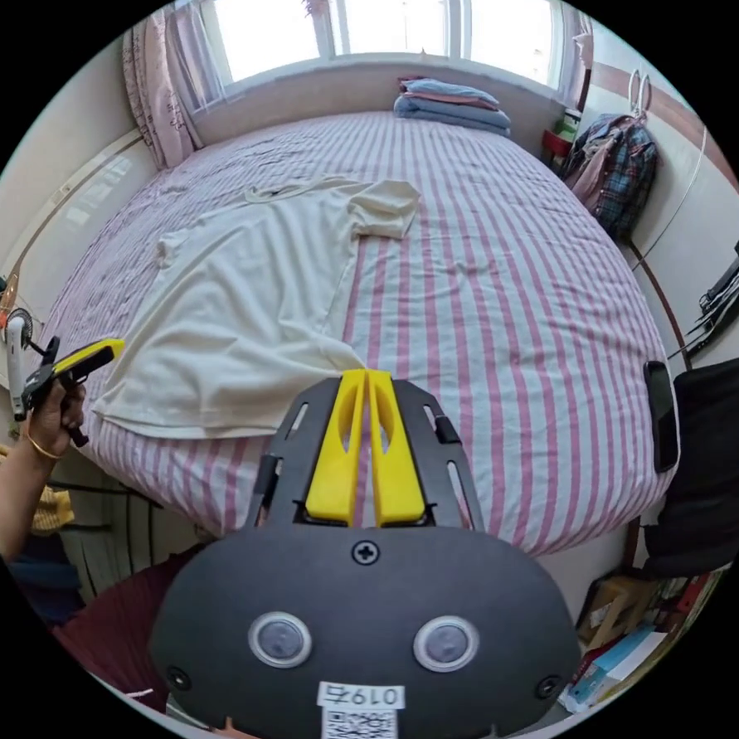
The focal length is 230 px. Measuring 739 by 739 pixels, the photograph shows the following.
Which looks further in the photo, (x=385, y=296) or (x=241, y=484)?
(x=385, y=296)

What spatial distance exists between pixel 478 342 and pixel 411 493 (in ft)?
0.854

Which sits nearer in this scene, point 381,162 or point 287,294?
point 287,294

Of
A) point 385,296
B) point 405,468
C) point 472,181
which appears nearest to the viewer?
point 405,468

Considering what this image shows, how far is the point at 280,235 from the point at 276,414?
34.3cm

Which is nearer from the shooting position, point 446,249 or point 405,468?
point 405,468

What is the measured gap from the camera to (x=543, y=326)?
27.4 centimetres

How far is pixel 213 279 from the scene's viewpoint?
354mm

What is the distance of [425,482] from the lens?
6.5 cm

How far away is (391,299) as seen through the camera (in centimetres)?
31.5

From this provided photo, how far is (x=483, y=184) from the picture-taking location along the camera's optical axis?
1.484 feet

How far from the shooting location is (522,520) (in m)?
0.189

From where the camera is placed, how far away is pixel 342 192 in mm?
438

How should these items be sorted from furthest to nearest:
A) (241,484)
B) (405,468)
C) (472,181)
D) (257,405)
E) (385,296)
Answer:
(472,181) > (385,296) > (257,405) > (241,484) > (405,468)

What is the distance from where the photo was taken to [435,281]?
0.321 metres

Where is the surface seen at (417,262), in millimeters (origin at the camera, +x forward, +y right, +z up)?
(340, 76, 169)

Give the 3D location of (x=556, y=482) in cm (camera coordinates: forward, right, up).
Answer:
(19.7, 21.7, -12.9)

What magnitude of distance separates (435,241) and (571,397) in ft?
1.062

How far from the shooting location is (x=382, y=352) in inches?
11.19

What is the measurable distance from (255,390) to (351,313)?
0.529ft

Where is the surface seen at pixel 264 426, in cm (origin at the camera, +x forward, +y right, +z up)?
(25.1, -12.2, -6.7)

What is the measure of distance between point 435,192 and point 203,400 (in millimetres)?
605

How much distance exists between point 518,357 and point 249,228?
56.3 cm
